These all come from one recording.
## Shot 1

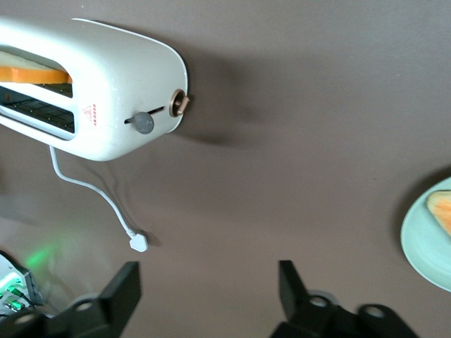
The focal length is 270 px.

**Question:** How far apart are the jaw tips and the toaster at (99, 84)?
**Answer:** approximately 21.1cm

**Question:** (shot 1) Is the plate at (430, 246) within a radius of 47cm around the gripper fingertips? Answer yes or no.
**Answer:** yes

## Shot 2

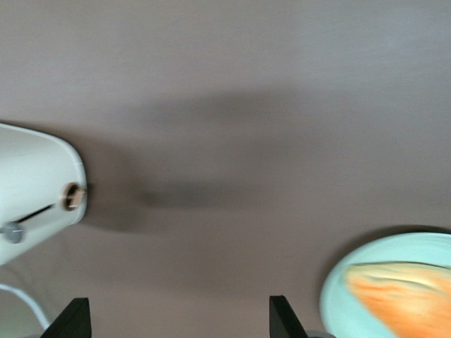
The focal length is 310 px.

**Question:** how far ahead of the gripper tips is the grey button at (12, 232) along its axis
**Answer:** approximately 15.0cm

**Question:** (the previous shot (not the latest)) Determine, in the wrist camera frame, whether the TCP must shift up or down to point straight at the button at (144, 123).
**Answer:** up

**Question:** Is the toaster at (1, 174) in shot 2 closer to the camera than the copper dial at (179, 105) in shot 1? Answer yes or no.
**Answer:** yes

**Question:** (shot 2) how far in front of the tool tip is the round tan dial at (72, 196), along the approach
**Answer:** approximately 24.8cm

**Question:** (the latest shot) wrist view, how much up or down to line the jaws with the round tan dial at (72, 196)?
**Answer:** 1.2cm up

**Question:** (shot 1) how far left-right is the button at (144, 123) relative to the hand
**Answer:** 8.0cm left

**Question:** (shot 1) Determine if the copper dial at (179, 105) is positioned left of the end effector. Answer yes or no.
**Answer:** yes

